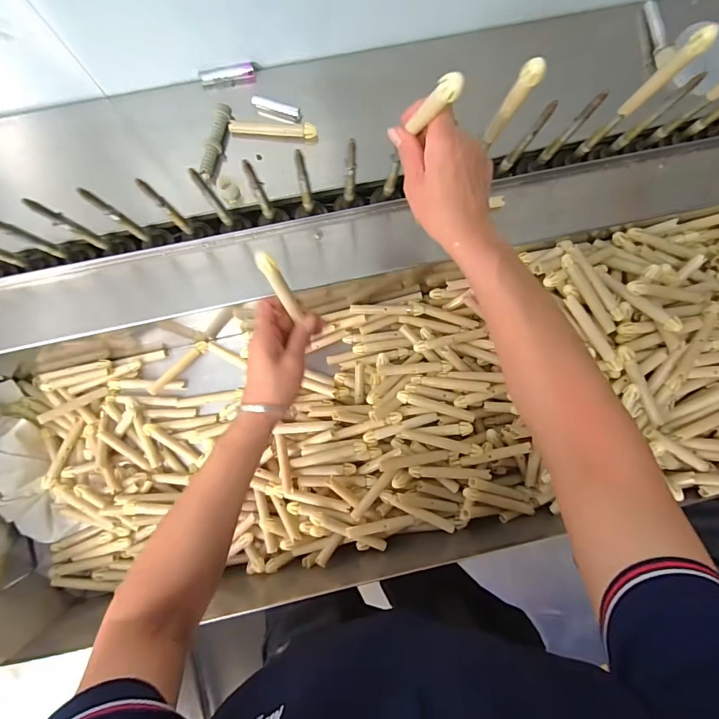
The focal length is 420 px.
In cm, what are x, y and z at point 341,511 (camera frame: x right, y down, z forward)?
(-2.5, 20.9, 58.2)

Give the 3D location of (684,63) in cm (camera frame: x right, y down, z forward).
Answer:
(28.6, -26.2, 37.2)

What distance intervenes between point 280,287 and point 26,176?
0.460 metres

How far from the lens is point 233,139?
1.786 ft

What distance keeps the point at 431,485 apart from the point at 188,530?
0.334 meters

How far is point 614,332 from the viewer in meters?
0.548

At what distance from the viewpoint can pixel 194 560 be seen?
0.378 m

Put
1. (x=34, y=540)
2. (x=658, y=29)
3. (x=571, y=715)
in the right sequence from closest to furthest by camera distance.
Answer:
(x=571, y=715)
(x=658, y=29)
(x=34, y=540)

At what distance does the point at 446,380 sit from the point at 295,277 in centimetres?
28.1

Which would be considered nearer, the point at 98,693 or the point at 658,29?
the point at 98,693

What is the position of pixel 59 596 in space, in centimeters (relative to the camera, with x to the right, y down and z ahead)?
(-46.1, 36.3, 64.7)

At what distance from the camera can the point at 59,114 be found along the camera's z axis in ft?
1.902

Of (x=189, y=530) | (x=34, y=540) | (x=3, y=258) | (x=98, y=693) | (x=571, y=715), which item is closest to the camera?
(x=571, y=715)

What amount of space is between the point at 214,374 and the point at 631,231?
650 mm

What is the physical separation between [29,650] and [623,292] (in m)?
0.864

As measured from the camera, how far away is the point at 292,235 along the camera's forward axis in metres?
0.623

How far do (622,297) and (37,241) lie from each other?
69.2 cm

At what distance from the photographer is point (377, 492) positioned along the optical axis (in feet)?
1.913

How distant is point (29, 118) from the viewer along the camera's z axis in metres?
0.565

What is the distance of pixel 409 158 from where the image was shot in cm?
38.1

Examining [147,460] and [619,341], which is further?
[147,460]

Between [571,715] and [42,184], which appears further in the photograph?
[42,184]

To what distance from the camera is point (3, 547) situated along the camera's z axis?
0.632 metres
